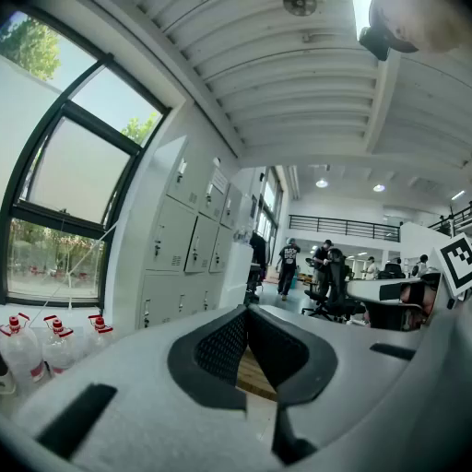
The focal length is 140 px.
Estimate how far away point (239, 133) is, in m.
1.853
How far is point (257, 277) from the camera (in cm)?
263.8
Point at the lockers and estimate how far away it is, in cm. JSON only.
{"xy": [194, 246], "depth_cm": 100.5}
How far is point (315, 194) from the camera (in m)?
6.411
